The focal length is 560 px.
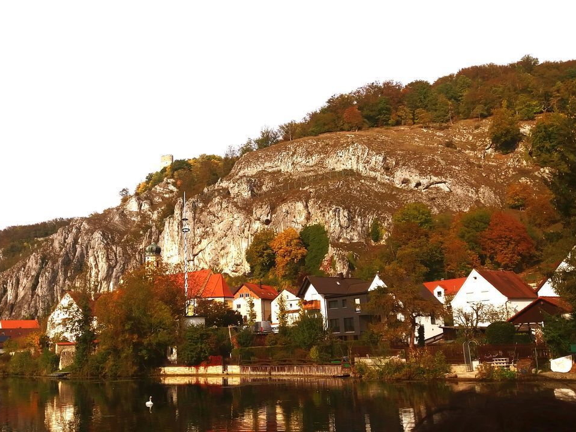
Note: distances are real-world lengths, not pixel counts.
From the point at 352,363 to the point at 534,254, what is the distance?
35501mm

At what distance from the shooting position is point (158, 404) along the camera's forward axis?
37.2 m

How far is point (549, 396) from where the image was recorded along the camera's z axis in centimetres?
369

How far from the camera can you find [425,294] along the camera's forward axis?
191 ft

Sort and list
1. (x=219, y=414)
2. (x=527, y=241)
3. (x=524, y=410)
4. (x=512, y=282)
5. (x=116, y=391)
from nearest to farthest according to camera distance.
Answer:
(x=524, y=410) < (x=219, y=414) < (x=116, y=391) < (x=512, y=282) < (x=527, y=241)

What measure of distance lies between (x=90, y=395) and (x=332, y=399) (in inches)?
860

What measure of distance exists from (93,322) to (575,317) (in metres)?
57.6

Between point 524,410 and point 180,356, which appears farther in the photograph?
point 180,356

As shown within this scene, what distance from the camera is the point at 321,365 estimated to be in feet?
165

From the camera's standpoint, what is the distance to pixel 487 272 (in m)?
56.8

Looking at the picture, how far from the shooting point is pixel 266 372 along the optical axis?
5349 cm

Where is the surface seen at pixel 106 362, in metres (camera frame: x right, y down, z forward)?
(-19.97, 16.14, 61.12)

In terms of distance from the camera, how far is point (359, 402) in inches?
1301

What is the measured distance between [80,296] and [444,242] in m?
48.5

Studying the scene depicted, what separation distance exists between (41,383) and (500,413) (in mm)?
66860

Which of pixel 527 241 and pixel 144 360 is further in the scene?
pixel 527 241

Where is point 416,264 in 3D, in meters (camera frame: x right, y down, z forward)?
(15.72, 5.92, 69.66)

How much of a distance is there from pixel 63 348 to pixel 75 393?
26.6m

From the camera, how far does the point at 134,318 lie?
60169 mm

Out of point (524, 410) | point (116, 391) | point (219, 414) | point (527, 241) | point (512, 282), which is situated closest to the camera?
point (524, 410)

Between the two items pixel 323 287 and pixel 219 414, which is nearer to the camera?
pixel 219 414

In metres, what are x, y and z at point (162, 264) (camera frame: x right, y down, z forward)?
(-17.41, 6.77, 77.21)

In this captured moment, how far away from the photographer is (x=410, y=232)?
258ft
